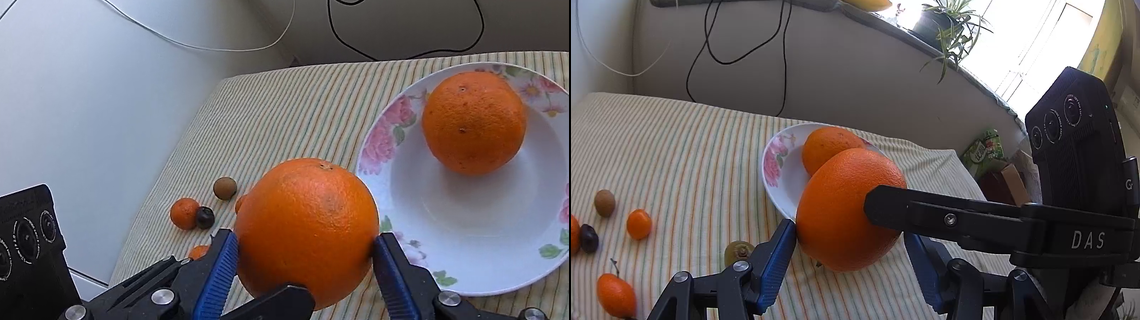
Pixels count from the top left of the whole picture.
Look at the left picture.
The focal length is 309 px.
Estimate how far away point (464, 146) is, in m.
0.17
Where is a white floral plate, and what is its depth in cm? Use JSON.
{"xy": [490, 244], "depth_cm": 16.0}
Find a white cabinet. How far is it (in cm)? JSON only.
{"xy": [50, 84], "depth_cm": 33.1}
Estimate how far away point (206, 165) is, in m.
0.41
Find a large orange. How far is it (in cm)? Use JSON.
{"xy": [306, 232], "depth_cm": 10.2}
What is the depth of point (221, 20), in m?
0.54
